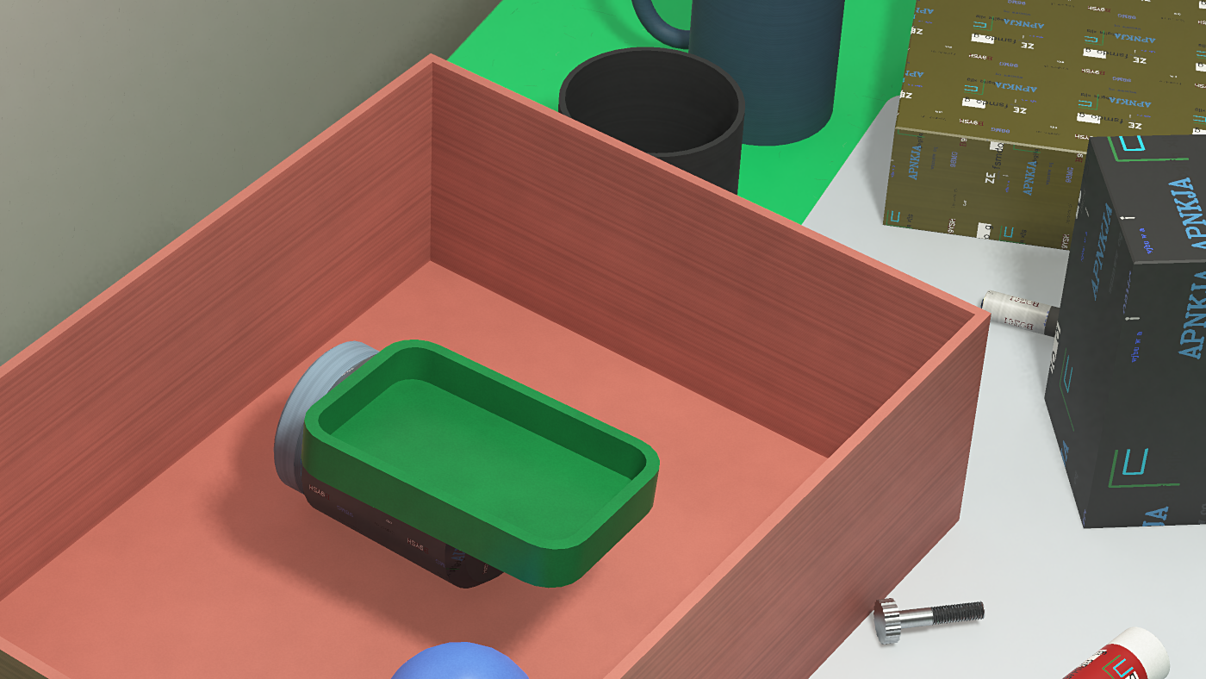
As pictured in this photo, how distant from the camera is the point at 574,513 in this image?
1333 mm

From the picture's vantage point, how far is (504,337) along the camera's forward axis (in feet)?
5.056

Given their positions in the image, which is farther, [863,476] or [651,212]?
[651,212]

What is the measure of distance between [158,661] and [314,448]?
122 mm

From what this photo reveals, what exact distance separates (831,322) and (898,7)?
1.247ft

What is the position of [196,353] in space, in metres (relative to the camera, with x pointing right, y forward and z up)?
(-0.179, 1.442, -0.006)

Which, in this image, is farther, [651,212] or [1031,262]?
[1031,262]

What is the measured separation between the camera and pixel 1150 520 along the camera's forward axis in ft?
4.797

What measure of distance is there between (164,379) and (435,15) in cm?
86.1

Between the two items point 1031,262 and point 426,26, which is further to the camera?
point 426,26

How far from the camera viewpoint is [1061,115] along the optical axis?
1599 millimetres

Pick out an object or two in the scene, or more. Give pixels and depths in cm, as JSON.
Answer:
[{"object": "bolt", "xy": [919, 617], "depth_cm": 139.7}]

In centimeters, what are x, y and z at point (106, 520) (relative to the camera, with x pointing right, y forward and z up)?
(-21.7, 143.4, -7.9)

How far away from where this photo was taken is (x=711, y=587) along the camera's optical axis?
4.108ft

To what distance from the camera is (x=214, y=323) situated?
4.739ft

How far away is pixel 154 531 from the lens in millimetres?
1431

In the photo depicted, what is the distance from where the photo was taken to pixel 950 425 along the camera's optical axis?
4.597 ft

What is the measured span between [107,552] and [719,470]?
0.275 meters
